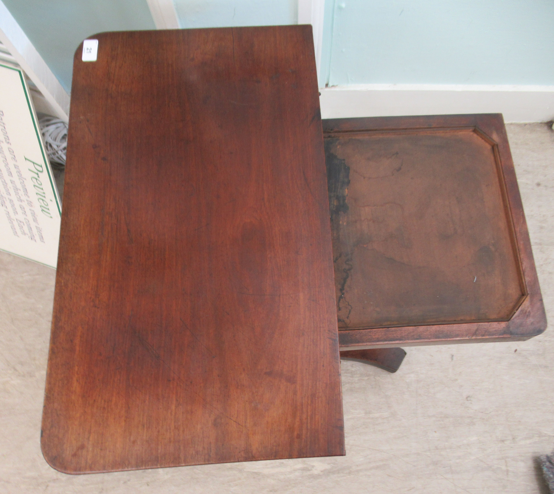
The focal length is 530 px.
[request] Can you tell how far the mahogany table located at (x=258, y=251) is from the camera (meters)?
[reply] 0.976 m
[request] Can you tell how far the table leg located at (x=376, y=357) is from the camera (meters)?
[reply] 1.521 m
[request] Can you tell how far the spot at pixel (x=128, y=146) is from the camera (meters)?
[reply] 1.024 m
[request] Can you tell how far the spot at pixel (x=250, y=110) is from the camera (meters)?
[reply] 1.044 m
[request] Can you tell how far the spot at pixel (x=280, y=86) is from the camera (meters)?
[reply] 1.055 m
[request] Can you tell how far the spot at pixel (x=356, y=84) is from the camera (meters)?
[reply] 1.620 m
